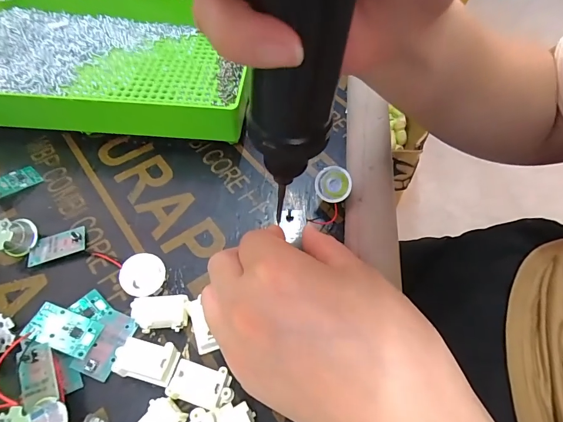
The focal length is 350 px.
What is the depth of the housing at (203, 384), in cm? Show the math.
Opposite edges: (170, 381), (233, 394)
Physical size ~ 3.1 cm
Size in pixels = sqrt((233 - 170)**2 + (394 - 381)**2) = 64 px
Depth = focal length * physical size / size in pixels = 350 * 3.1 / 64 = 17.0 cm
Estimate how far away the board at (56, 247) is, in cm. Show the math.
Opposite edges: (28, 255), (85, 237)
Physical size ~ 3.7 cm
Size in pixels = sqrt((85 - 28)**2 + (255 - 237)**2) = 60 px
Depth = focal length * physical size / size in pixels = 350 * 3.7 / 60 = 21.6 cm
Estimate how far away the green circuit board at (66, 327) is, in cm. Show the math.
Opposite edges: (32, 318), (94, 343)
Physical size ~ 3.4 cm
Size in pixels = sqrt((94 - 32)**2 + (343 - 318)**2) = 67 px
Depth = focal length * physical size / size in pixels = 350 * 3.4 / 67 = 17.8 cm
